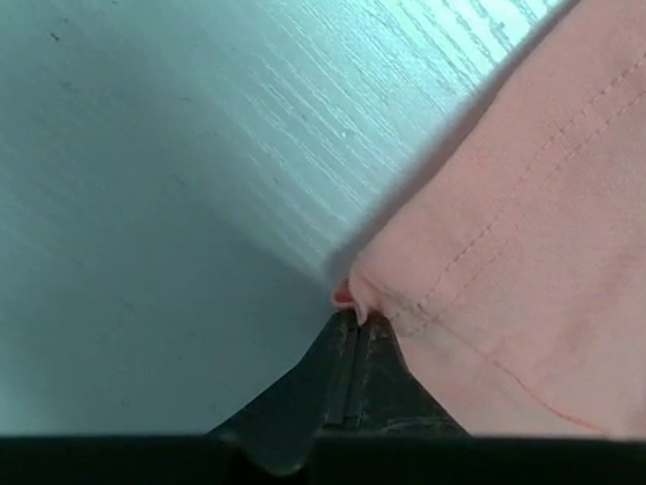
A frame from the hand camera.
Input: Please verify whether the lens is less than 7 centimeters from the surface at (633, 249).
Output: no
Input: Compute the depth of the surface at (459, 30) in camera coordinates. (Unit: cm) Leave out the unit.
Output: 13.1
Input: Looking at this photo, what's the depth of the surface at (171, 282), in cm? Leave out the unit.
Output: 14.6
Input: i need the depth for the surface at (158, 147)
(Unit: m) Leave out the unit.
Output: 0.135
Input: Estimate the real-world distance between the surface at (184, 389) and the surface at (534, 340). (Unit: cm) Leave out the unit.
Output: 8.6
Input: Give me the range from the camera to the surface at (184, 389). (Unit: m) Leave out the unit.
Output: 0.157
